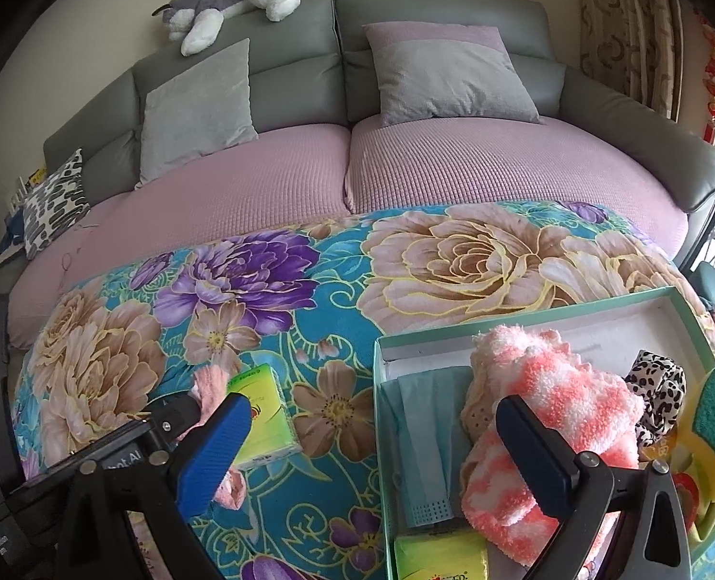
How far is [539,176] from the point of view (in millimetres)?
374

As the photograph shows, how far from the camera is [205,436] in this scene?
0.076 meters

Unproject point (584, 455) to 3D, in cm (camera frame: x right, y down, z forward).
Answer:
(6.6, 4.7, 5.7)

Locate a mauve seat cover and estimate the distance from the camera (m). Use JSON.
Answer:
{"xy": [269, 181], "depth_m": 0.458}

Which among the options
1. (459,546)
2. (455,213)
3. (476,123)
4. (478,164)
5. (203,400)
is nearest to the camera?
(459,546)

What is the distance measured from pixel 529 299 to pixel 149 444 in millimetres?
273

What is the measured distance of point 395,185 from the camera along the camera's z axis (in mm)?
411

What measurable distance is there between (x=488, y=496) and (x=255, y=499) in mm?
146

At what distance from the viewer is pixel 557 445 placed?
0.209 feet

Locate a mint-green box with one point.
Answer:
[510, 320]

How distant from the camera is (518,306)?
0.716 feet

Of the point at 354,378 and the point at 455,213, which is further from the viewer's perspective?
the point at 455,213

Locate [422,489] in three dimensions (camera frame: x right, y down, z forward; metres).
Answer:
(0.031, 0.097, 0.118)

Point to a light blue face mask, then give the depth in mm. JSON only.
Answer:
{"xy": [424, 425], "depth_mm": 137}

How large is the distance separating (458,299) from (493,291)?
0.033m

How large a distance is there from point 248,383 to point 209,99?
0.797 m

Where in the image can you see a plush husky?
(232, 5)

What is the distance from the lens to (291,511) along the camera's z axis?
0.465 ft

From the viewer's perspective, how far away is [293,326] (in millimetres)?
241

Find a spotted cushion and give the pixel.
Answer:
(54,201)

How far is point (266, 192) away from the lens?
42.7 cm

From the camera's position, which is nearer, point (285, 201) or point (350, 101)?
point (285, 201)

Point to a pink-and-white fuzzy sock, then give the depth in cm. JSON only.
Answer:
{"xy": [558, 393], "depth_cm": 8.8}
